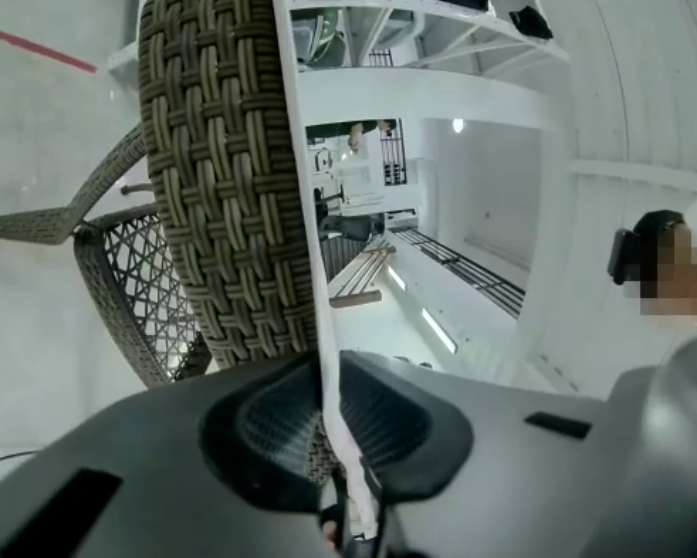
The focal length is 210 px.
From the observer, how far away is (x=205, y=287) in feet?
0.323

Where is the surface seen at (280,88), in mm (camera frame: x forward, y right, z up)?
(73, -30, 88)

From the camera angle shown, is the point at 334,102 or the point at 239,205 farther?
the point at 334,102

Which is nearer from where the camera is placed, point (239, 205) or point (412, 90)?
point (239, 205)

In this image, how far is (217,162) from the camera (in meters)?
0.080

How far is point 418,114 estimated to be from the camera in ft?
3.390

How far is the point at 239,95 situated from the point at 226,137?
0.070ft

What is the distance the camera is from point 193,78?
2.37 inches

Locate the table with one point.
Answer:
(305, 171)

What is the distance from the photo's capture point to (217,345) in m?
0.110

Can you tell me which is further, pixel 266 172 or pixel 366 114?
pixel 366 114

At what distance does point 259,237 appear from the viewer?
0.311 ft

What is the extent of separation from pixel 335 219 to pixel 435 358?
2942 mm

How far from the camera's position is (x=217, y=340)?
0.109 metres

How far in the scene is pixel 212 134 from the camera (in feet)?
0.242

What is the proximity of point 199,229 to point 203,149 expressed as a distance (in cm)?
3.9

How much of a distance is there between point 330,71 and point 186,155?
3.874 feet

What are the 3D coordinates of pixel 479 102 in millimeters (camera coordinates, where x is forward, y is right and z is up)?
(999, 882, 1090)
